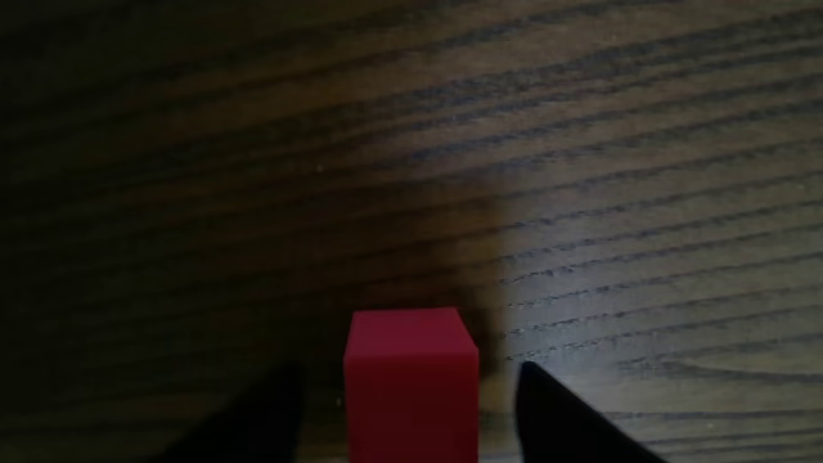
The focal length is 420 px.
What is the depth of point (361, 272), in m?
0.103
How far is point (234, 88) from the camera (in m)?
0.096
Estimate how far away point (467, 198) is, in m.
0.103
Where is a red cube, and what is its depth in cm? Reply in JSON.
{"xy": [413, 371], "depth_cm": 7.6}
